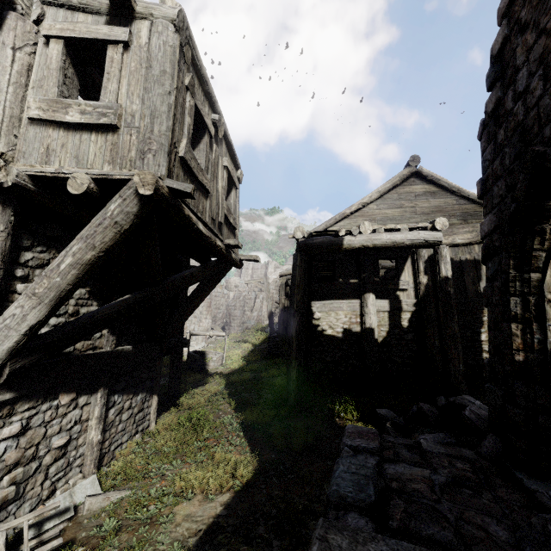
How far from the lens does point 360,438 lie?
445 cm

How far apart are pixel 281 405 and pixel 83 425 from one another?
5.25 m

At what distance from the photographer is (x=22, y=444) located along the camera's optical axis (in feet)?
13.5

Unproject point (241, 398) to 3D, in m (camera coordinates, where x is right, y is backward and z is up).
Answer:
(-1.18, -9.52, -4.24)

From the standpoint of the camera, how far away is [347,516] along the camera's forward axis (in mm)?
2676

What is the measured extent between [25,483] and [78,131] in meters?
5.28

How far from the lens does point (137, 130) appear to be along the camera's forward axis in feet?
12.4

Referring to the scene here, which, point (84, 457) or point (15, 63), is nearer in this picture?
point (15, 63)

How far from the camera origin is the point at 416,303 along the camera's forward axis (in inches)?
408

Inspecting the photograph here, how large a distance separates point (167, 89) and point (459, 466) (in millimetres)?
6668

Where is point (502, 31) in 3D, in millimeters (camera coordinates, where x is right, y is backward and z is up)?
(3667, -4453, 3945)

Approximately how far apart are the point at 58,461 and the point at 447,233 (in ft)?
42.6

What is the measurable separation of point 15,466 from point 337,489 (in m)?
4.60

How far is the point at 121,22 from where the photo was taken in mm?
4074

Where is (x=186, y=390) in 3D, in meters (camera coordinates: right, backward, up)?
(-3.81, -11.78, -4.91)

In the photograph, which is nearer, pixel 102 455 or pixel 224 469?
pixel 224 469

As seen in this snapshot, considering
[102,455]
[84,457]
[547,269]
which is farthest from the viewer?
[102,455]

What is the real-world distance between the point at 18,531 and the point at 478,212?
1475 cm

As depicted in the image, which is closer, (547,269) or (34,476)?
(547,269)

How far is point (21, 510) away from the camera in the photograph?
4.11 m

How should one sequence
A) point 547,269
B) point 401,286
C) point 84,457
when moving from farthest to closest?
point 401,286 > point 84,457 > point 547,269

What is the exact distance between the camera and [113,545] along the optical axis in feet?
12.6

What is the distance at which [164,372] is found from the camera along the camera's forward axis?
1609cm
